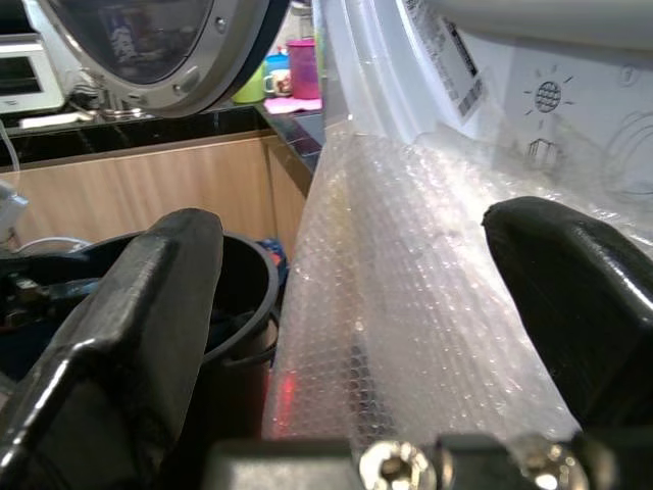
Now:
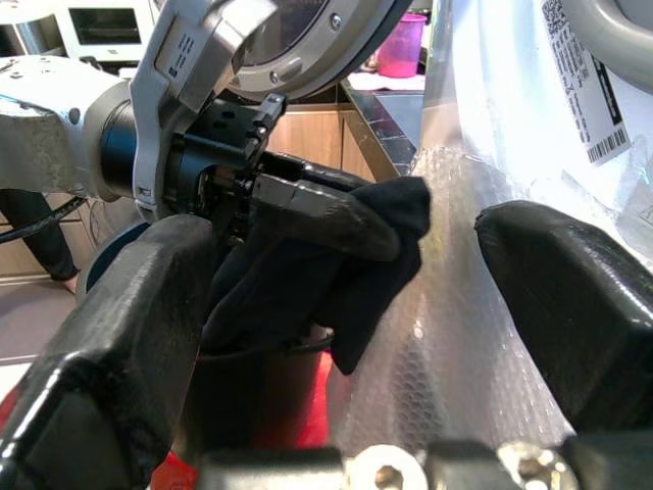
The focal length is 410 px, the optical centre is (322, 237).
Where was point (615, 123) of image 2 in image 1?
[473, 75]
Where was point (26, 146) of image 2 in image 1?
out of view
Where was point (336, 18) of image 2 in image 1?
[220, 22]
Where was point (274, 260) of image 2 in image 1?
hidden
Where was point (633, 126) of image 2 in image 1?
[485, 73]
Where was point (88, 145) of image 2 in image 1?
out of view
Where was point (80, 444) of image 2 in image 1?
on the gripper
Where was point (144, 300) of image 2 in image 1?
on the gripper
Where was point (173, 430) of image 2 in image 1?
on the gripper
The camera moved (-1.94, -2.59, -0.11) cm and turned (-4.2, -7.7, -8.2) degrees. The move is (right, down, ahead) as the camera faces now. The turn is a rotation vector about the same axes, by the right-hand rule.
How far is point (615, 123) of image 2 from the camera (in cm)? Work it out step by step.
Match in image 1: (473, 75)
Lens distortion: small
With the camera's turn undone = (473, 75) rotated by (4.2, 7.7, 8.2) degrees = (572, 57)
Disparity in y = 57 - 123 = -66 px
Pixels from centre = 57 - 237 = -180 px
Depth = (focal length * move down - pixels from centre * move ahead) / disparity = (410 * (-2.59) - (-180) * (-0.11)) / (-66) = (-1061.9 - 19.8) / (-66) = -1081.7 / (-66) = 16.4 cm
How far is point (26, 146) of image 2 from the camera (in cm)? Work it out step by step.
Match in image 1: out of view, so can't triangulate
Estimated depth ≈ 17.0 cm
